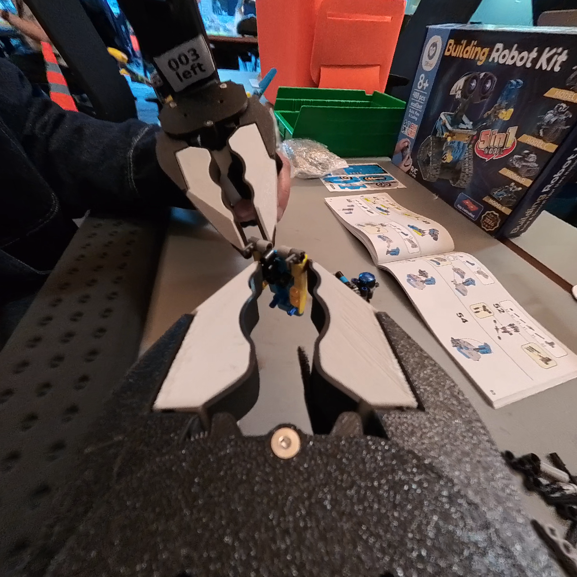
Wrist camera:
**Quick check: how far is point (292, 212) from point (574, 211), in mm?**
2102

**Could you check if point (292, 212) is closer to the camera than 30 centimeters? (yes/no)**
No.

